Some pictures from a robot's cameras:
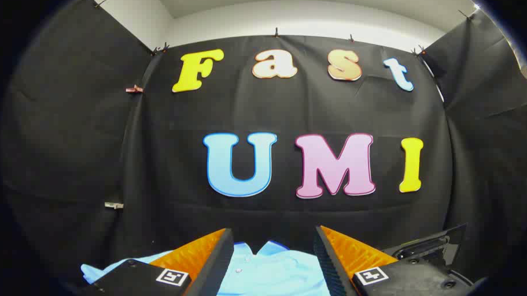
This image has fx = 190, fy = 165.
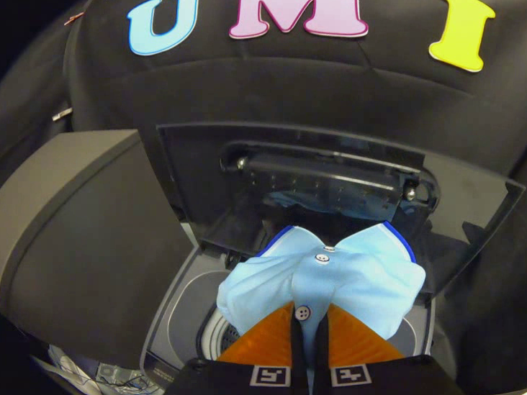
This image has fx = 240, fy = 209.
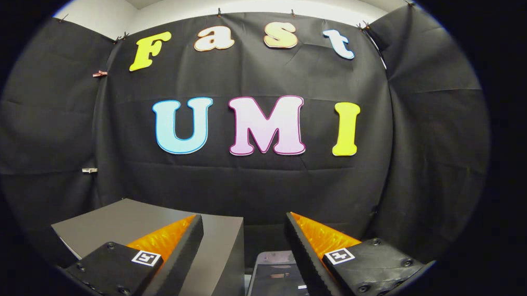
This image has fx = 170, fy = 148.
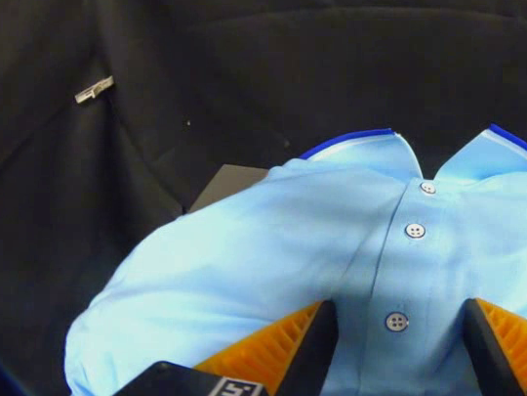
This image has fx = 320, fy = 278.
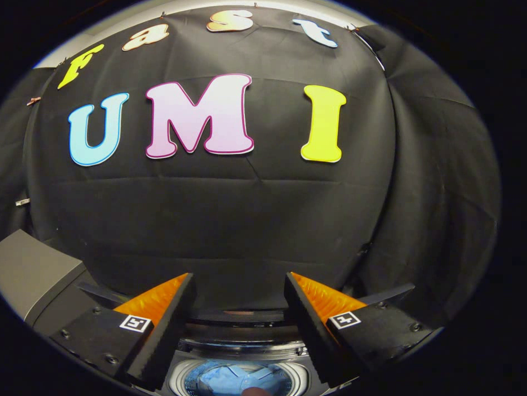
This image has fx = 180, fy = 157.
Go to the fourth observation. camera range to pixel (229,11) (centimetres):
55.1
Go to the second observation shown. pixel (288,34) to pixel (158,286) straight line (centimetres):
65.8
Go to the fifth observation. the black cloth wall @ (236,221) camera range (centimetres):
57.8
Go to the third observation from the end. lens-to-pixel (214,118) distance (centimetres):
73.9
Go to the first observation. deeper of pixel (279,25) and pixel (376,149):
pixel (279,25)
